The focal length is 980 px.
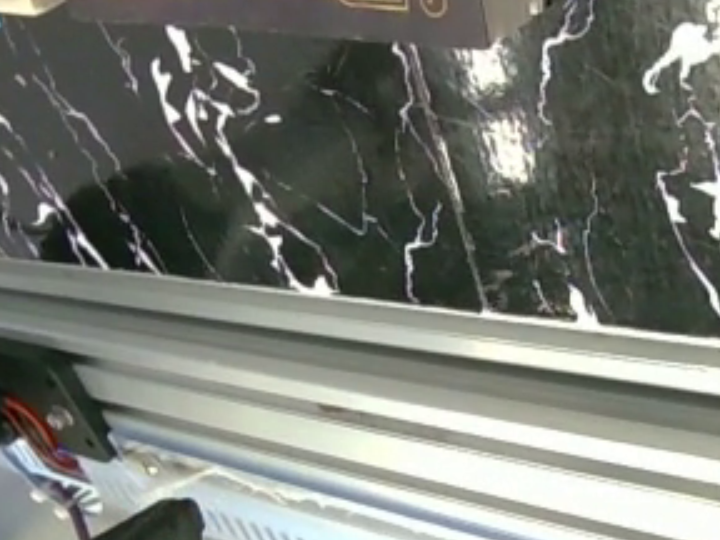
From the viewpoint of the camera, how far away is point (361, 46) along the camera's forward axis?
0.880 ft

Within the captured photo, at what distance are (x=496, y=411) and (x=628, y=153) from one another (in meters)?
0.117

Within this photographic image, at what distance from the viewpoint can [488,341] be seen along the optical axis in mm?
306

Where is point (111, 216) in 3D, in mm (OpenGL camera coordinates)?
(-94, 20, -396)

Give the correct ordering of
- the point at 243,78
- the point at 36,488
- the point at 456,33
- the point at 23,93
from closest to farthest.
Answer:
the point at 456,33
the point at 243,78
the point at 23,93
the point at 36,488

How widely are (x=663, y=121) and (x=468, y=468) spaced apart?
16.5 centimetres

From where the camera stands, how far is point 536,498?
1.091 feet

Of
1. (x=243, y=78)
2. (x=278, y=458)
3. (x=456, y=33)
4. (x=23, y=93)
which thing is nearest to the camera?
(x=456, y=33)

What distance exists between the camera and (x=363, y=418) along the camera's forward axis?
37.3 cm

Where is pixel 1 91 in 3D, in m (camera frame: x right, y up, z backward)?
(-0.131, 0.064, -0.390)

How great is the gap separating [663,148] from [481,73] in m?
0.050

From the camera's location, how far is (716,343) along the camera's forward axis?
0.819 feet

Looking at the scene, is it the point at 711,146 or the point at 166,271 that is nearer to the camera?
the point at 711,146

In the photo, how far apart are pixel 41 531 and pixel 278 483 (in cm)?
34.0

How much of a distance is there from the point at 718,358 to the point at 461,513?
5.63 inches

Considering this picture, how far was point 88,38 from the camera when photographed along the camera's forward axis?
338 mm

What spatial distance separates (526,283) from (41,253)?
0.254m

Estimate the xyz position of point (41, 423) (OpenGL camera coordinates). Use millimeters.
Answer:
(-170, -83, -543)

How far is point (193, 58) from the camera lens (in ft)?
1.024

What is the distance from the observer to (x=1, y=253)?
475mm

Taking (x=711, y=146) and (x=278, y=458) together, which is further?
(x=278, y=458)

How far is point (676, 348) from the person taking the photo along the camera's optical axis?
0.261m

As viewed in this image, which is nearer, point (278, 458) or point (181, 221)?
point (181, 221)
